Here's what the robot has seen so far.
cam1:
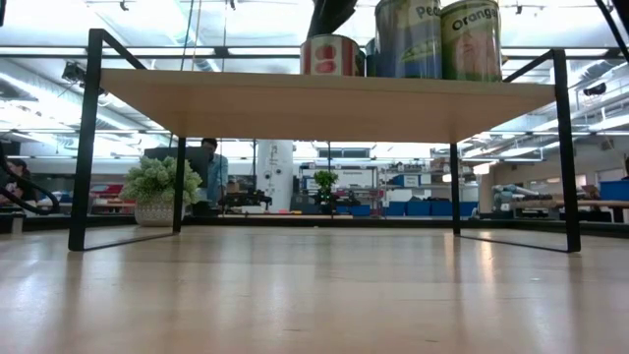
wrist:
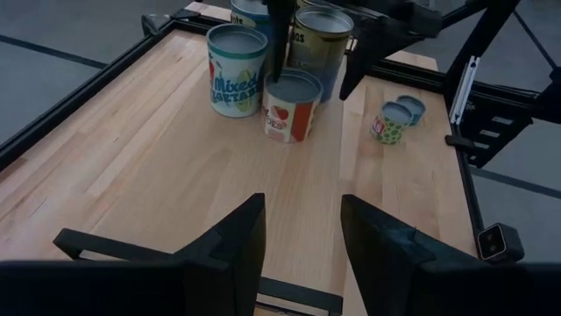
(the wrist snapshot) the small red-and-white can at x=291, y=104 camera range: 0.291 m
